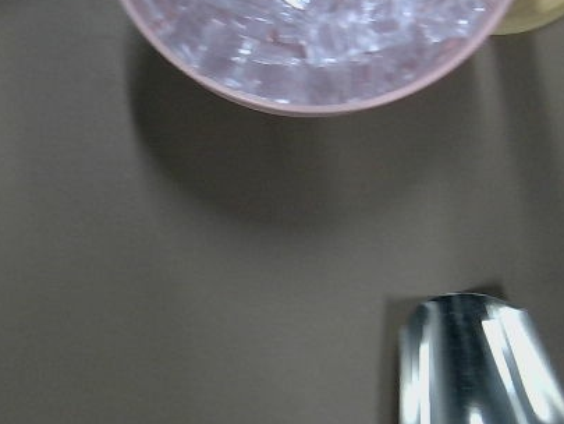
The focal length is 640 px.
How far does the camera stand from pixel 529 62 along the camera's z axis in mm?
387

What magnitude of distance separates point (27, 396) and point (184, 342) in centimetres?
9.4

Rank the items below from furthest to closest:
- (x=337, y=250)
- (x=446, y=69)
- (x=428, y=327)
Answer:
(x=337, y=250), (x=428, y=327), (x=446, y=69)

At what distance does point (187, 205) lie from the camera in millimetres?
371

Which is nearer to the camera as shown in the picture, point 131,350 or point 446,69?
point 446,69

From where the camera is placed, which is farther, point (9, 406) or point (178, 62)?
point (9, 406)

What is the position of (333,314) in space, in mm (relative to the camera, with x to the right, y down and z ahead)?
(29, 58, 366)

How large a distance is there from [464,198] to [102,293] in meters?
0.21

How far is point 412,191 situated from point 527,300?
9.0 centimetres

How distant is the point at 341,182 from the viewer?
0.38 meters

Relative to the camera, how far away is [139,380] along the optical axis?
359mm

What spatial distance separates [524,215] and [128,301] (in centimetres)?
23.3

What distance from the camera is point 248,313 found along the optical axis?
0.36 meters

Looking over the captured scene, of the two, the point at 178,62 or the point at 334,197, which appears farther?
the point at 334,197

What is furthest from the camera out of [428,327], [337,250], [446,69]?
[337,250]

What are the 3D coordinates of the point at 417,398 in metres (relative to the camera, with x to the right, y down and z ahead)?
(0.070, 0.096, 0.333)

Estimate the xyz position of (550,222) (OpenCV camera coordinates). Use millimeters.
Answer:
(155, 6, 376)

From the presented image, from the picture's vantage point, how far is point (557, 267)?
0.37m

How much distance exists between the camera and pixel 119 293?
1.195ft

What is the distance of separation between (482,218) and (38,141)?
10.27 inches

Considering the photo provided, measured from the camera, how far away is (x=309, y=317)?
365 millimetres

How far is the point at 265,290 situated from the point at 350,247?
0.179ft

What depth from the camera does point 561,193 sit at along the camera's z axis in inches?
14.91
